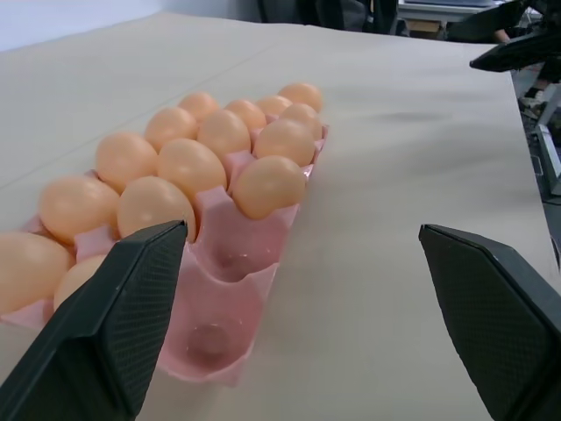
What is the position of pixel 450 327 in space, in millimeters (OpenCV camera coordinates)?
(43, 29, 87)

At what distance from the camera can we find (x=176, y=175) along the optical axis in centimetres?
17.9

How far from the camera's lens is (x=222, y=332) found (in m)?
0.14

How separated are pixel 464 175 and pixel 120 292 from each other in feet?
0.94

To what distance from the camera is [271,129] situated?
0.22m

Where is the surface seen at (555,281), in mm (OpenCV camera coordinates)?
(151, 38, 186)

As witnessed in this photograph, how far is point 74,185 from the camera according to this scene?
159mm

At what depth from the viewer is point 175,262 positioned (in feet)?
0.31

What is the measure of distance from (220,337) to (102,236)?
6.8 cm

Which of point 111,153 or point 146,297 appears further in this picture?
point 111,153

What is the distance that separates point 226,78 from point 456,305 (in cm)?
45.3

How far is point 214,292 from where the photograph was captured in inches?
5.66

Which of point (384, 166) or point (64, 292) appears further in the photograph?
point (384, 166)

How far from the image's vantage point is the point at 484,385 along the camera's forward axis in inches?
2.83

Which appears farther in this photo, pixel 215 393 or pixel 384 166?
pixel 384 166

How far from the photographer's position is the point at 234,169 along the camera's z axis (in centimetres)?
19.8

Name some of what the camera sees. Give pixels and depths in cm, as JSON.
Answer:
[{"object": "empty cups", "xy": [222, 288], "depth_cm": 14.2}]
